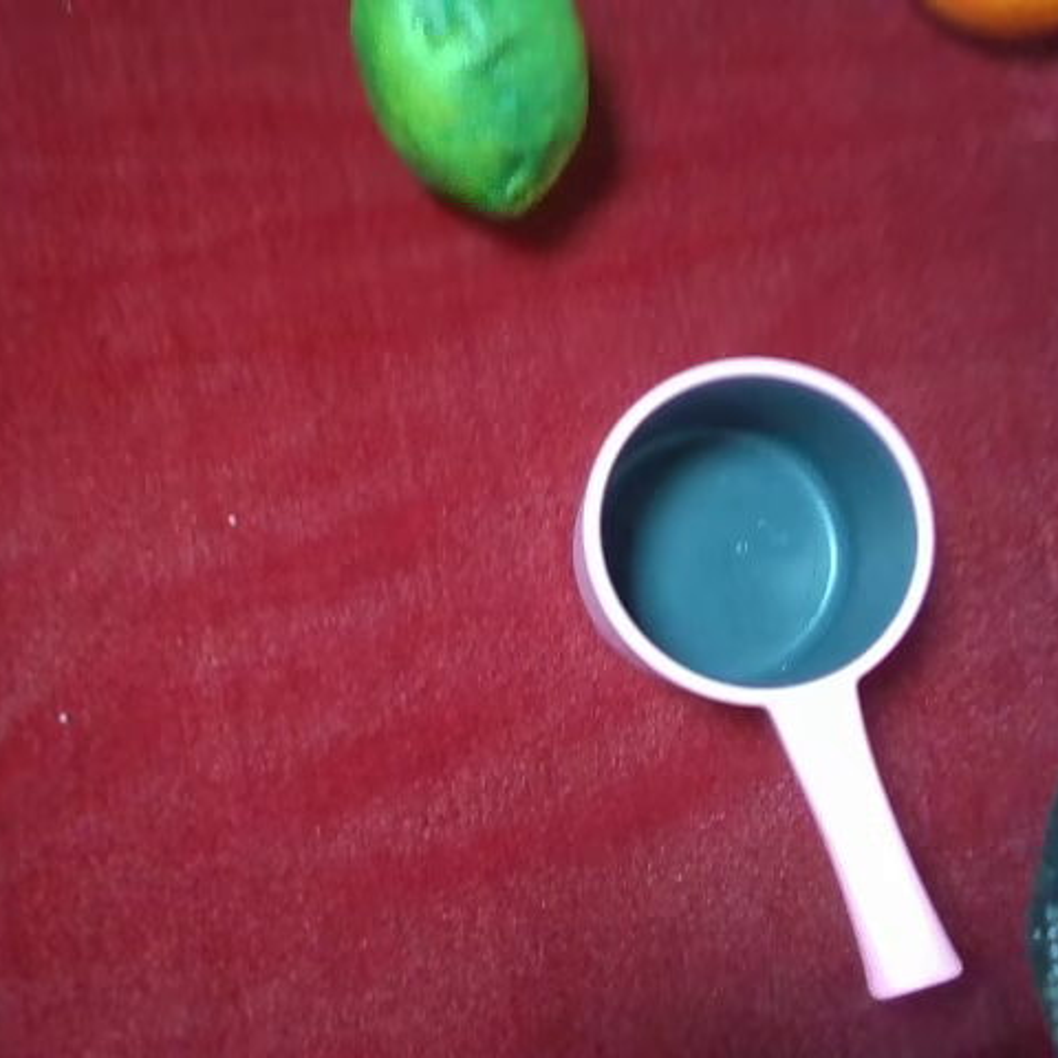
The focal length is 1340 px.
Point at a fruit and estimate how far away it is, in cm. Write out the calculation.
Pixel: (474, 82)
Endpoints: (371, 109), (587, 109)
Size in the image = 587 - 371 = 216 px
True size ~ 6.0 cm
Distance = focal length * true size / size in the image = 1340 * 6.0 / 216 = 37.2 cm
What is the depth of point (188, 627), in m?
0.384
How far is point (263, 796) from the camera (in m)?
0.378
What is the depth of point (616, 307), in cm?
40.1
